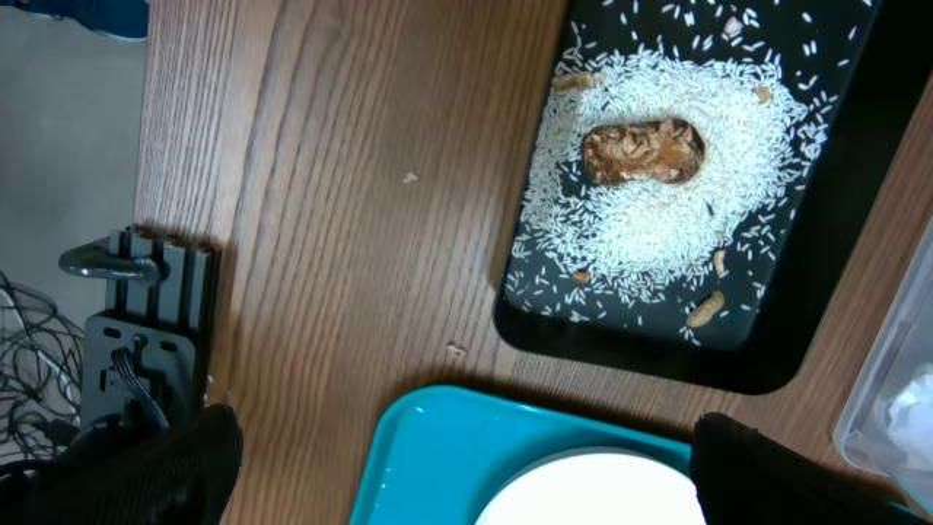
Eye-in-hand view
Query: From the wrist camera, does the black tray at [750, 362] show up left or right of the gripper? Answer in JSON.
Result: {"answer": "right"}
Query: Range to the black tray (mm)? Answer in JSON.
Result: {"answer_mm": 307}
